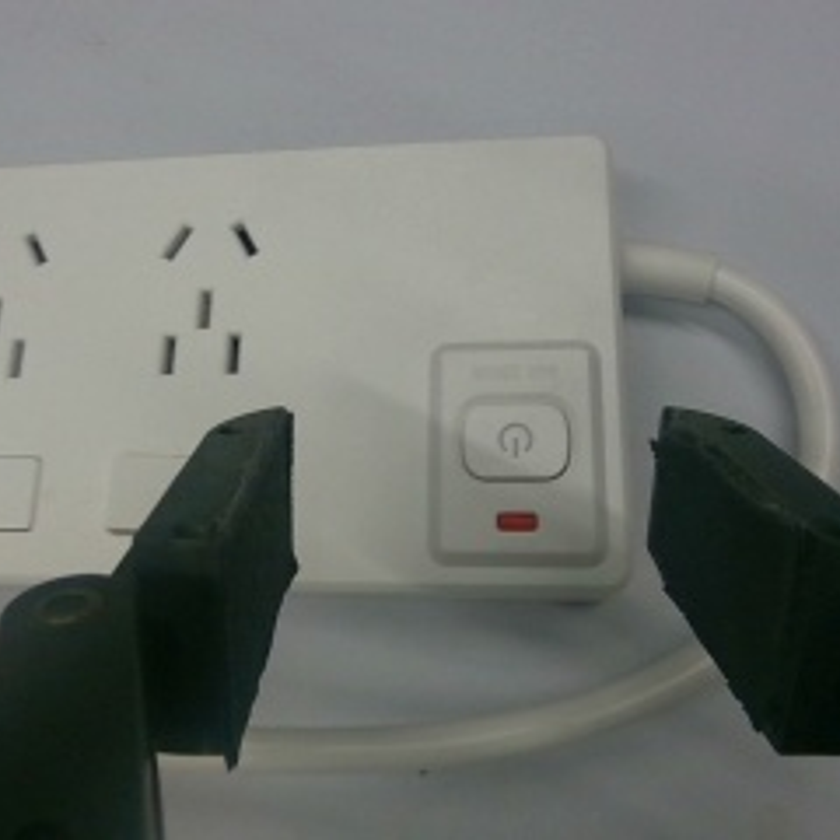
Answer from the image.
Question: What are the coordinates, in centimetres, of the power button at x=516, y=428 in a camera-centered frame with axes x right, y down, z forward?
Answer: (1.9, 0.1, 12.7)

